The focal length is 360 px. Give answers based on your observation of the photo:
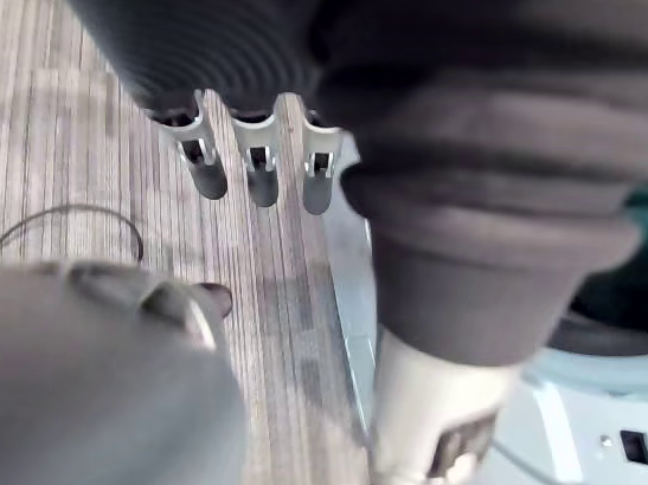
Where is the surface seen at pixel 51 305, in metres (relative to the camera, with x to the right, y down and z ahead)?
(-0.062, 0.014, 0.079)

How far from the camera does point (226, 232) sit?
1.984ft

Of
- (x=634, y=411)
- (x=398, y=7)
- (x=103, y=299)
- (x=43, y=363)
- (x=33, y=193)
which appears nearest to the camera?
(x=398, y=7)

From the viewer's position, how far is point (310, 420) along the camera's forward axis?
21.19 inches

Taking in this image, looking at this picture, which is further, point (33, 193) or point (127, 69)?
point (33, 193)

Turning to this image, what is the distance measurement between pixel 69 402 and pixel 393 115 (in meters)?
0.08

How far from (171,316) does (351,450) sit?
53.8 centimetres

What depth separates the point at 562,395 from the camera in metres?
0.24

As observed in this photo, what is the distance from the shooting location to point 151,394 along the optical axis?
0.264 ft

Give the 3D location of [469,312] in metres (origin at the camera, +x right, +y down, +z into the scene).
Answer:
(0.025, 0.012, 0.062)

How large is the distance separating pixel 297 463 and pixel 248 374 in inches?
5.92

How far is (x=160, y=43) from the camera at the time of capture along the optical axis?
66mm

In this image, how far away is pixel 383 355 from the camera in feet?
0.24

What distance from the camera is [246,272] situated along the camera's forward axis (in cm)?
59.0

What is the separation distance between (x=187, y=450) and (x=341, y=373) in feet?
1.71

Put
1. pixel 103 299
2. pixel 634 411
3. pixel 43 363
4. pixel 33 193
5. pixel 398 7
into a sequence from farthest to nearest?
pixel 33 193 > pixel 634 411 > pixel 103 299 > pixel 43 363 > pixel 398 7

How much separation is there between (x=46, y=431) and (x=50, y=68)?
78.2cm

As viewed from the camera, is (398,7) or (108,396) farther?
(108,396)

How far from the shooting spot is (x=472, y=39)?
0.143 feet

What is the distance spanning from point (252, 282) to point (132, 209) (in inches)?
8.91

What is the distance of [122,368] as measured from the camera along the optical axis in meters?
0.08

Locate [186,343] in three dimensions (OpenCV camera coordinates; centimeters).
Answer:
(-3.9, 2.9, 10.0)

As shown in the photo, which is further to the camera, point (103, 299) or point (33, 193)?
point (33, 193)
